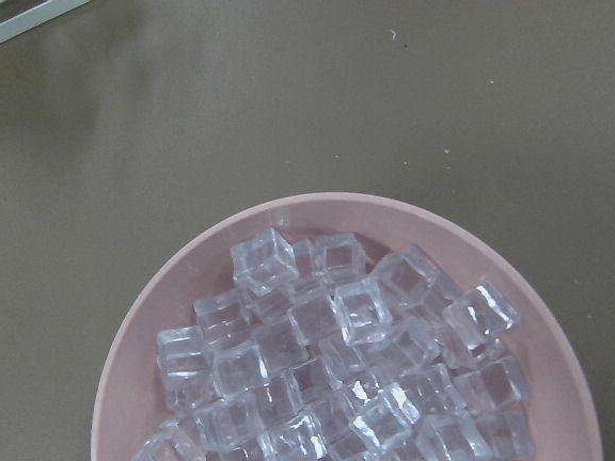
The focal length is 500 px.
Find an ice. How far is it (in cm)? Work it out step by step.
Position in the image: (450, 442)
Edges: (426, 459), (479, 433)
Apparent size = sqrt((479 - 426)**2 + (459 - 433)**2) = 59 px
Actual size ~ 2.5 cm
Depth = focal length * actual size / apparent size = 500 * 2.5 / 59 = 21.2 cm
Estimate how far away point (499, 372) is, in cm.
21.2
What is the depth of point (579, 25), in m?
0.291
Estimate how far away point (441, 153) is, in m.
0.297
